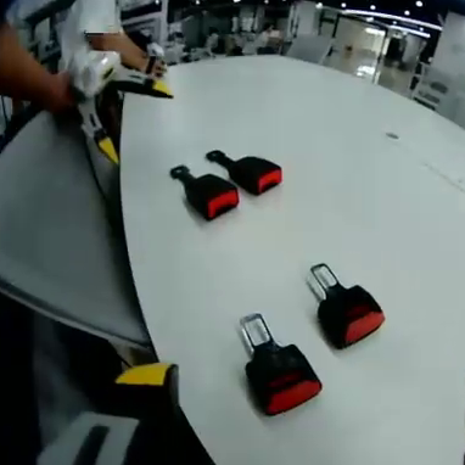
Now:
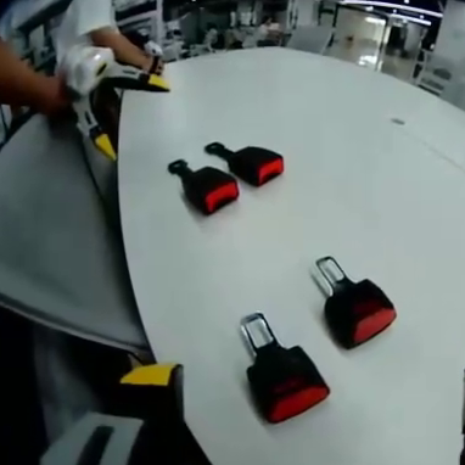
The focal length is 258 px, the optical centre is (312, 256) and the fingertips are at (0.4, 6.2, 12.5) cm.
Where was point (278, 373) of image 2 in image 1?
[274, 369]
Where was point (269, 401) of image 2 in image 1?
[266, 394]
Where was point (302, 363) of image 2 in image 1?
[297, 360]
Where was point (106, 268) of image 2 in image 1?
[108, 266]
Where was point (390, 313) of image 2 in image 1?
[378, 316]
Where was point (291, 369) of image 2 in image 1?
[286, 365]
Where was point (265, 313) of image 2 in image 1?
[263, 314]
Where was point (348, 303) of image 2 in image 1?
[340, 307]
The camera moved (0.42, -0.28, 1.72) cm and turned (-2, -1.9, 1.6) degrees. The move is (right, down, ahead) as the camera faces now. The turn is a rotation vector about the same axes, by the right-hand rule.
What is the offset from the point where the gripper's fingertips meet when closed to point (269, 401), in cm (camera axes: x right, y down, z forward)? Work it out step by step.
In image 1: (266, 394)
Lens distortion: noticeable, but triangulation still works here
With the camera's turn undone = (266, 394) rotated by (2, 1.9, -1.6) degrees = (279, 383)
Parallax in y = 383 − 401 = -18 px
Pixels from centre = 383 − 256 = 127 px
Depth = (focal length × move down − pixels from centre × move ahead) / parallax = (258 × (-0.28) − 127 × 1.72) / (-18) = (-72.24 − 218.44) / (-18) = -290.68 / (-18) = 16.1 cm
Right of the camera ≈ -3.0 cm
Down from the camera ≈ 10.3 cm
Offset = (right, down, depth) − fingertips = (-3.0, 10.3, 16.1) − (0.4, 6.2, 12.5) = (-3.4, 4.1, 3.6) cm
Would closing now pinch that exact spot? no
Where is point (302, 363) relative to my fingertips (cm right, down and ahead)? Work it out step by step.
In image 1: (297, 360)
Lens distortion: small
With the camera's turn undone = (297, 360) rotated by (2, 1.9, -1.6) degrees = (308, 350)
Parallax in y = 350 − 363 = -13 px
Pixels from centre = 350 − 256 = 94 px
Depth = (focal length × move down − pixels from centre × move ahead) / parallax = (258 × (-0.28) − 94 × 1.72) / (-13) = (-72.24 − 161.68) / (-13) = -233.92 / (-13) = 18.0 cm
Right of the camera ≈ -0.7 cm
Down from the camera ≈ 8.0 cm
Offset = (right, down, depth) − fingertips = (-0.7, 8.0, 18.0) − (0.4, 6.2, 12.5) = (-1.1, 1.8, 5.5) cm
Would closing now pinch that exact spot? no
